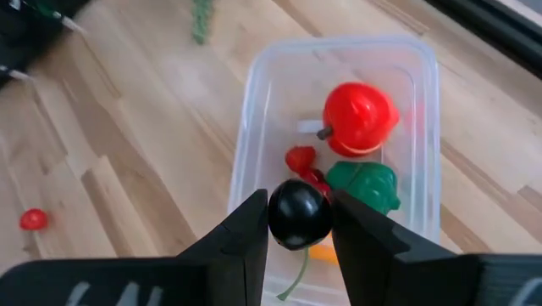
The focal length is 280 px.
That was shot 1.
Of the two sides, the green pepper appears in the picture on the right.
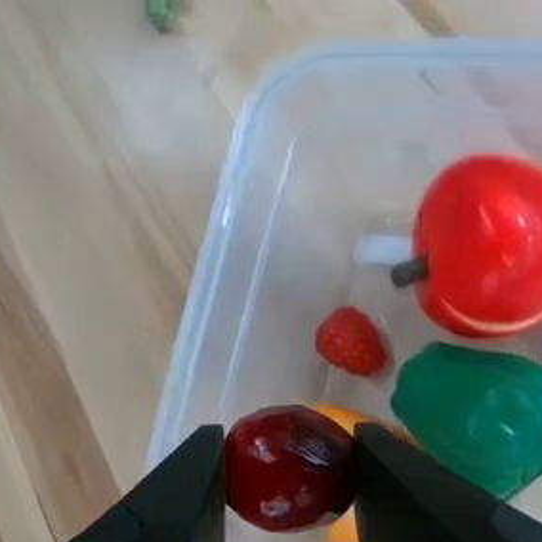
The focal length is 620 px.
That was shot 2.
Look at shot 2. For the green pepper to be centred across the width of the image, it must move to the left.
